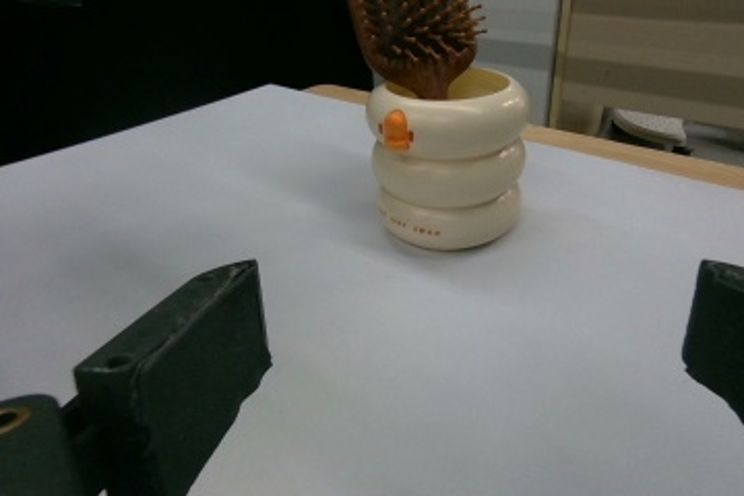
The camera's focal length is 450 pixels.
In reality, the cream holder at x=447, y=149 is 3.8 in wide.
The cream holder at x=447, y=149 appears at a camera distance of 10.0 in.
